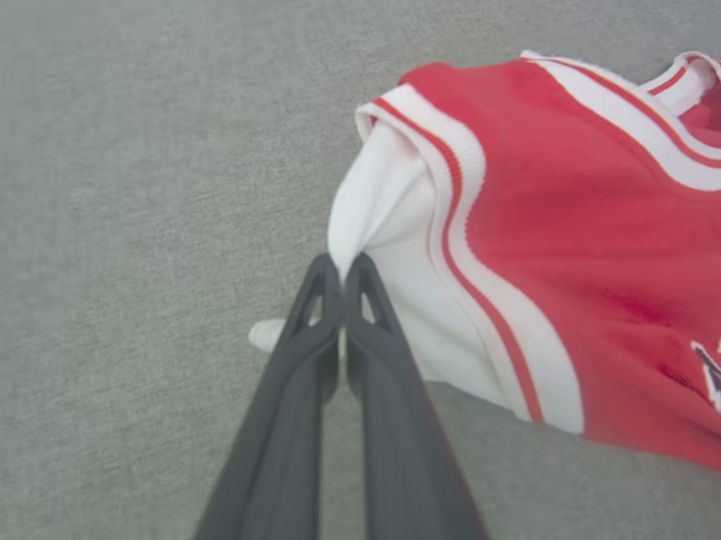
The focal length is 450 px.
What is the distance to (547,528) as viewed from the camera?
0.584 feet

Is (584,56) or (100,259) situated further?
(584,56)

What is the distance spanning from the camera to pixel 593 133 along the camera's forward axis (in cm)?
16.5

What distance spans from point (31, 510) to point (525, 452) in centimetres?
19.1

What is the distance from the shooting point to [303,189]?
0.21 metres

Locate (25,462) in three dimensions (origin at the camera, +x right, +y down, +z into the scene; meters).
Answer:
(-0.129, 0.074, 0.171)

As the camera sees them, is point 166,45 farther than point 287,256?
Yes

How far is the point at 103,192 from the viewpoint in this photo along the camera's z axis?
0.20 m

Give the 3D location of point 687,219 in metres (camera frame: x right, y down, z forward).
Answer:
(0.135, -0.021, 0.181)

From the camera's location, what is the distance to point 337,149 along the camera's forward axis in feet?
0.70

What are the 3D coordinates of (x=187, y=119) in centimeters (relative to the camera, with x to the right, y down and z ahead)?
(-8.8, -7.6, 22.0)

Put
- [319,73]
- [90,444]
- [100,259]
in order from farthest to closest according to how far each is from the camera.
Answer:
[319,73], [100,259], [90,444]

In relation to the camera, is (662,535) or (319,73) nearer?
(662,535)

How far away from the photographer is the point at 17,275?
19.2cm

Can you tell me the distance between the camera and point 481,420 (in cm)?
18.4

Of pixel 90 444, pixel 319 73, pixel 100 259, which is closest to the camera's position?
pixel 90 444

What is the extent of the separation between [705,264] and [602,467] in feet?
0.30

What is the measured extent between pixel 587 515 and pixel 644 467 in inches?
1.25

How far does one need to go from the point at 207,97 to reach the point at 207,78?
0.01 m

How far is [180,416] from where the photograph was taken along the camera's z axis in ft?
0.58

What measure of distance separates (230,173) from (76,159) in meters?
0.08

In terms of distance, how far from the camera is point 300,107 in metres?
0.22

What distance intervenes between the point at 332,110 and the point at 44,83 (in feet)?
0.52
